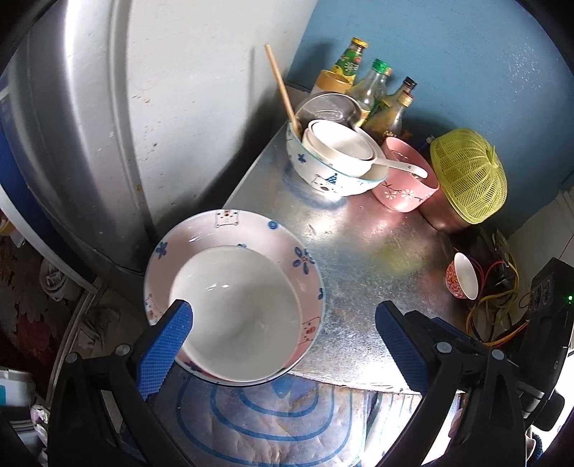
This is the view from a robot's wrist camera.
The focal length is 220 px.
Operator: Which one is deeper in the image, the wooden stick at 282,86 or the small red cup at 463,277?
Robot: The small red cup.
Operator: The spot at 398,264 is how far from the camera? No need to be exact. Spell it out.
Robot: Thirty-seven centimetres.
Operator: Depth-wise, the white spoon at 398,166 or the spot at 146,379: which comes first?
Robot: The spot at 146,379.
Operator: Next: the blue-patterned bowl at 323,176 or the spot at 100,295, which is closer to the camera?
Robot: The blue-patterned bowl at 323,176.
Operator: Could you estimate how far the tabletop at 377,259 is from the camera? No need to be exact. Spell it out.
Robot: Thirty-six centimetres.
